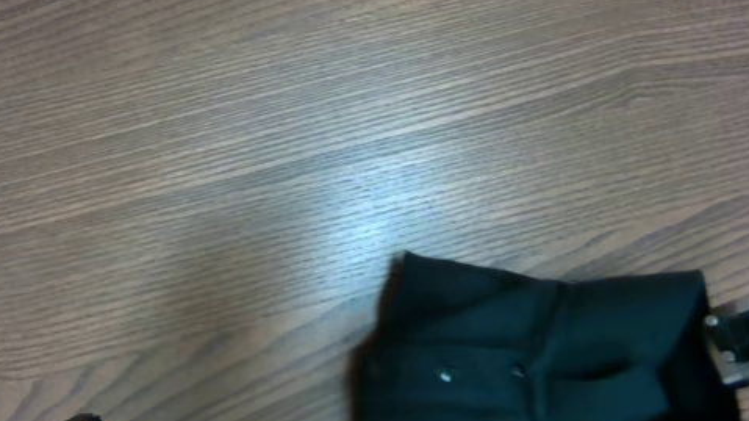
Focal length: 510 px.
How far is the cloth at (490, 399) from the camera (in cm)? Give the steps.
Actual size ≈ 19.9 cm
Edges: (357, 399), (726, 399)
Size in the image = 726 − 357 = 369 px
Distance = focal length × actual size ÷ size in the image = 510 × 19.9 ÷ 369 = 27.5 cm
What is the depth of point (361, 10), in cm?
32.4
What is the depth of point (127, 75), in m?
0.311
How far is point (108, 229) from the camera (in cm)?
30.9
